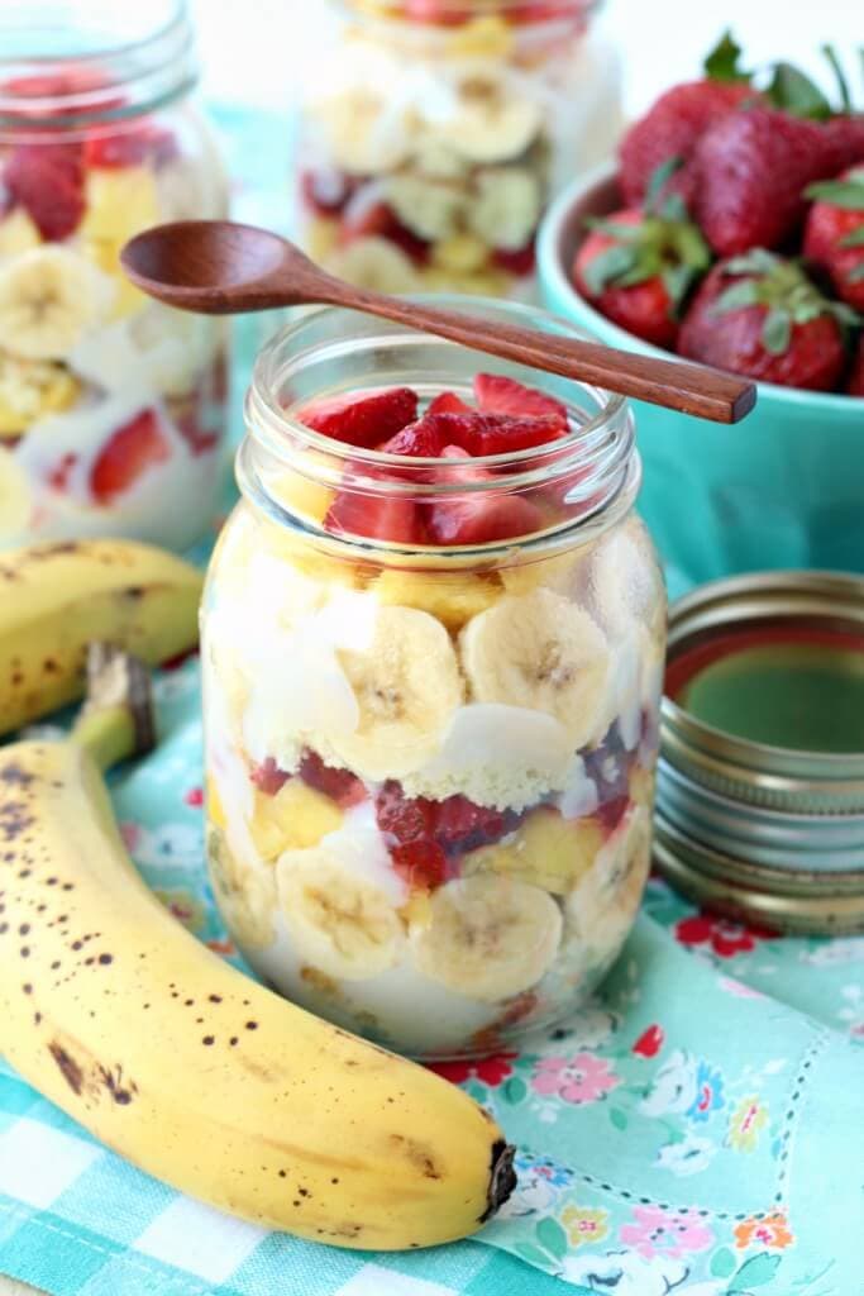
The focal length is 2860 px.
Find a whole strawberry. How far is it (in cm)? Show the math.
Location: (767, 324)
Endpoints: (693, 300), (845, 349)
Apparent span = sqrt((845 - 693)**2 + (349 - 300)**2) = 160 px
Actual span ~ 3.4 cm
Distance from the camera = focal length * actual span / apparent span = 2860 * 3.4 / 160 = 60.8 cm
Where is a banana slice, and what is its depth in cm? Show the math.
Location: (397, 695)
Endpoints: (376, 777), (420, 611)
Apparent span = sqrt((420 - 376)**2 + (777 - 611)**2) = 172 px
Actual span ~ 3.0 cm
Distance from the camera = focal length * actual span / apparent span = 2860 * 3.0 / 172 = 49.9 cm
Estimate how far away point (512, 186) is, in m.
0.698
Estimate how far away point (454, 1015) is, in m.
0.524
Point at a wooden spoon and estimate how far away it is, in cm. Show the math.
Location: (291, 277)
Endpoints: (125, 247), (753, 401)
Apparent span = sqrt((753 - 125)**2 + (401 - 247)**2) = 647 px
Actual span ~ 12.0 cm
Distance from the camera = focal length * actual span / apparent span = 2860 * 12.0 / 647 = 53.0 cm
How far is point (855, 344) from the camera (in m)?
0.613
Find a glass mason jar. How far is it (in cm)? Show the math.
Location: (430, 703)
Endpoints: (415, 334), (440, 1056)
Apparent span = sqrt((440 - 415)**2 + (1056 - 334)**2) = 722 px
Actual span ~ 12.8 cm
Distance from the camera = focal length * actual span / apparent span = 2860 * 12.8 / 722 = 50.7 cm
